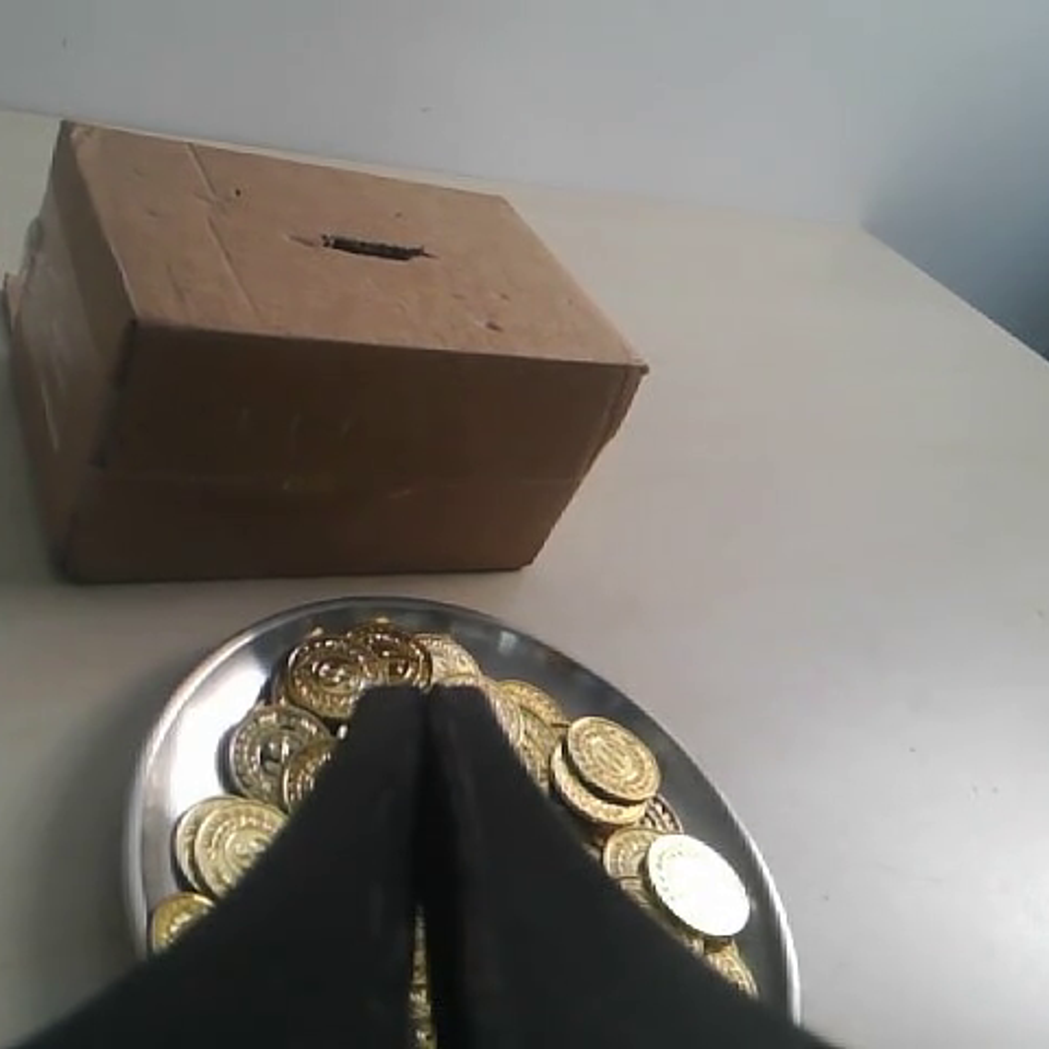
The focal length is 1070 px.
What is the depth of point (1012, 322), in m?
1.369
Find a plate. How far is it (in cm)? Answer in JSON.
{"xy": [175, 733], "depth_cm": 31.2}
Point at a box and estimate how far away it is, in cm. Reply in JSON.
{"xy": [320, 403], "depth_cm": 34.5}
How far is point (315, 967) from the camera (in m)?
0.066
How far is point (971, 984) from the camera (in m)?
0.364
